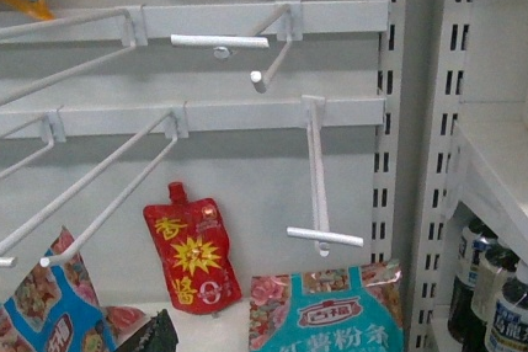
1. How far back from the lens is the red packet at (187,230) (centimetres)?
60.6 cm.
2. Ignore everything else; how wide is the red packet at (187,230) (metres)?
0.089 m.
